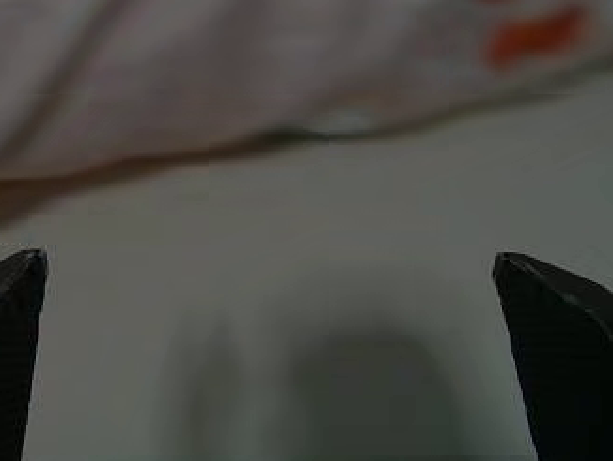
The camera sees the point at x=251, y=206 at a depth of twelve inches.
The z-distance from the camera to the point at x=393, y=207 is twelve inches.
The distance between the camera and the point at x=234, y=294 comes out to eleven inches.
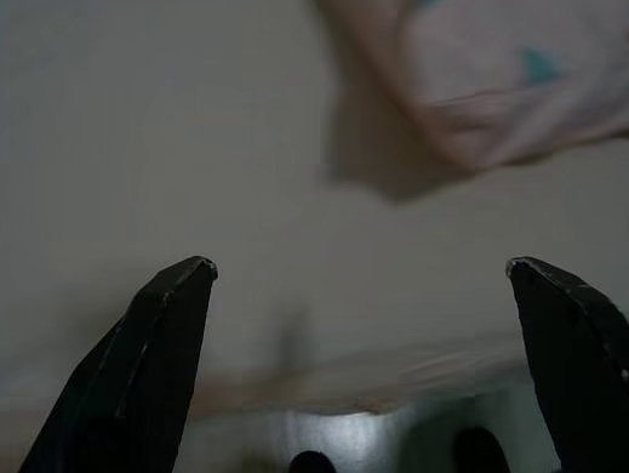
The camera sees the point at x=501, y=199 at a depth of thirteen inches.
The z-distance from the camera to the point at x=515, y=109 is nine inches.
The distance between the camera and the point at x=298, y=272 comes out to twelve inches.
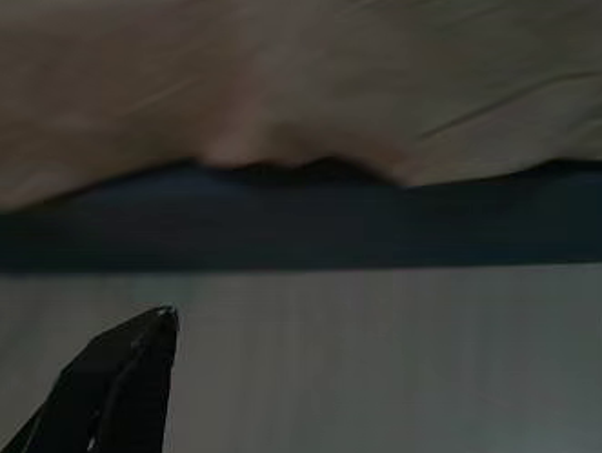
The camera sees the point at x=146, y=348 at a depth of four inches.
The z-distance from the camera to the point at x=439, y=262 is thirty-one inches.
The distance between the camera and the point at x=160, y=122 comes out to twenty-three inches.
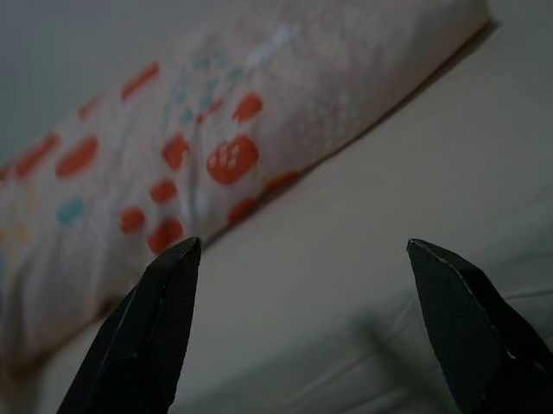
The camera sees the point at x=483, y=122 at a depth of nine inches.
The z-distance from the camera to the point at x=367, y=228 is ten inches.
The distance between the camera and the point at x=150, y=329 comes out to three inches.
